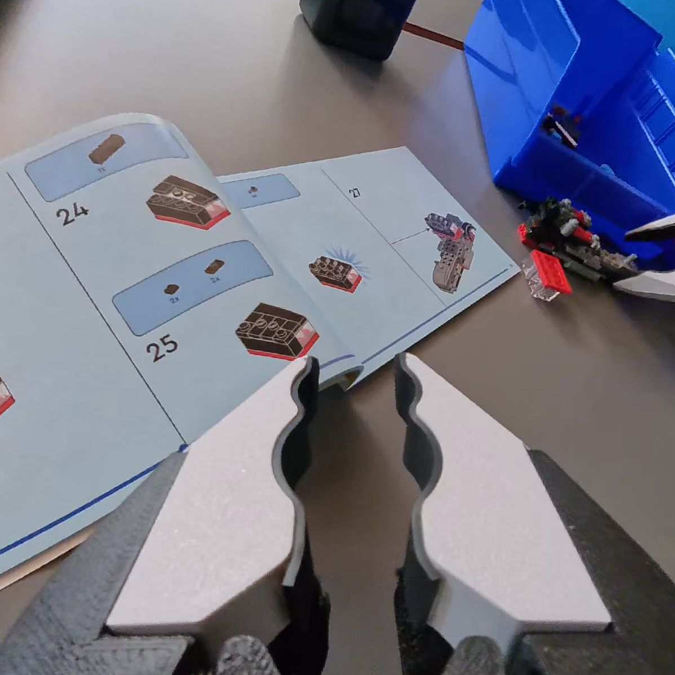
camera distance: point [31, 24] less than point [221, 92]?
1) No
2) Yes
2)
How far is point [250, 353] to point [57, 52]?
1) 19.9 cm
2) 9.1 cm
1)
What distance separates point [57, 52] from the camera?
1) 52.5 cm
2) 25.4 cm
2)
Estimate how far point [31, 24] lies from point [257, 295] in the physical scene.
1) 20.0 cm
2) 47.1 cm
3) 30.7 cm
1)
In three-dimensional space, how far apart are point [263, 575] and point [221, 92]?
1) 29.6 cm
2) 16.8 cm
1)
So how far away from us is point [257, 295] in this picture?
1) 11.3 cm
2) 7.5 cm
3) 17.0 cm
3)
How far is point [250, 353] from where the picture was taken?
1) 10.3 cm
2) 15.9 cm
3) 6.6 cm
2)
